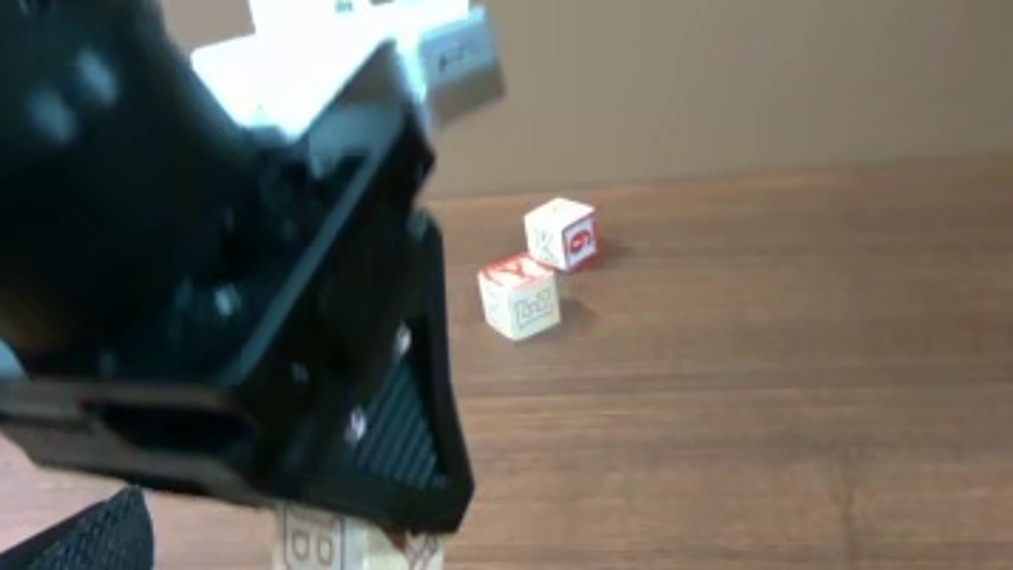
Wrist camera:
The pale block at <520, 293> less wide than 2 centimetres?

No.

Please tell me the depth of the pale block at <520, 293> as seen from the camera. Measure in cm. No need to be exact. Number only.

46

